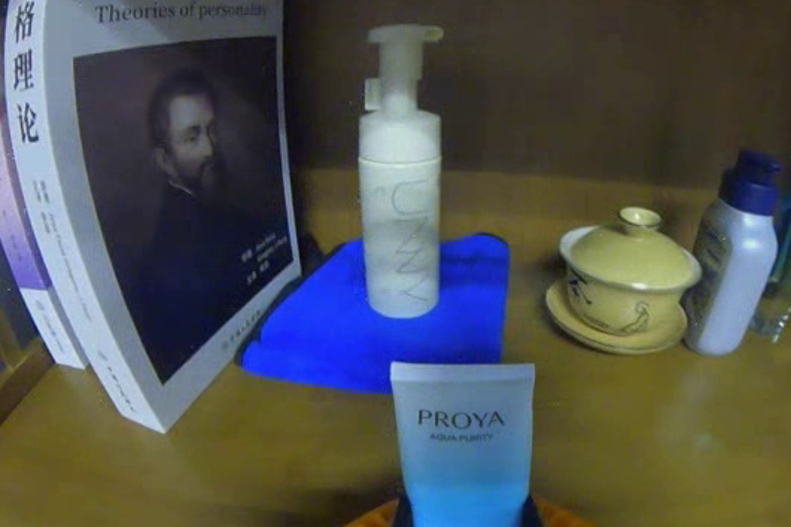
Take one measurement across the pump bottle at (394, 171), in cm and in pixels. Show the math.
Actual size ≈ 4.1 cm
Edge pixels: (358, 171), (441, 171)
Size in pixels = 441 - 358 = 83 px
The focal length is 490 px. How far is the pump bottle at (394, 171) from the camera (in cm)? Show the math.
Distance from the camera = focal length * actual size / size in pixels = 490 * 4.1 / 83 = 24.2 cm
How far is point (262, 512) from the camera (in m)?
0.169
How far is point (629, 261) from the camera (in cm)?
24.1
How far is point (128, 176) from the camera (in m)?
0.154
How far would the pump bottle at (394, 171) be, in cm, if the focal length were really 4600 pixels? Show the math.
Distance from the camera = focal length * actual size / size in pixels = 4600 * 4.1 / 83 = 227.2 cm
